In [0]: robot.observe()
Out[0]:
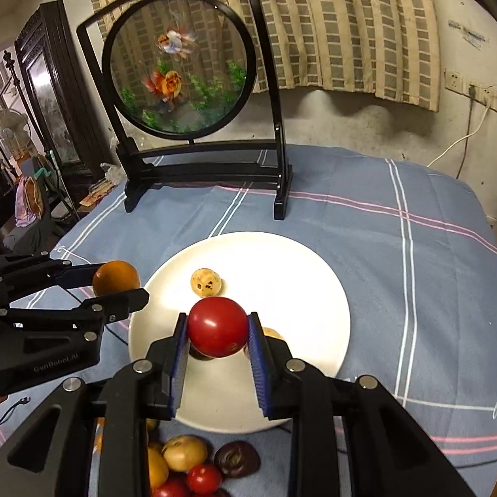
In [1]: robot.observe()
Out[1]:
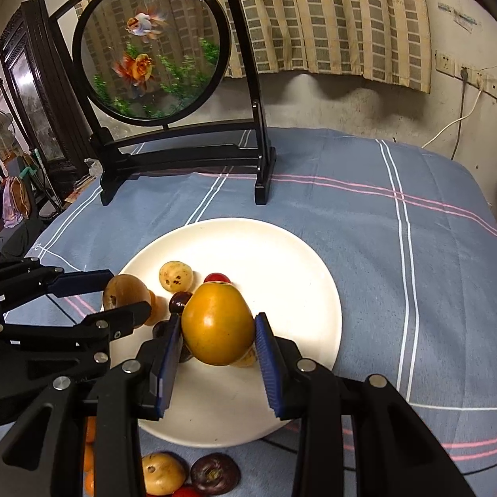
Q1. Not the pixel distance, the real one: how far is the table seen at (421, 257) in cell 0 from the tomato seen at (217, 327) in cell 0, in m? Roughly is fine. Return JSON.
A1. {"estimate_m": 0.33}

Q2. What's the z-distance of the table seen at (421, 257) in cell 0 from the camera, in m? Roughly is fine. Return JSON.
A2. {"estimate_m": 0.26}

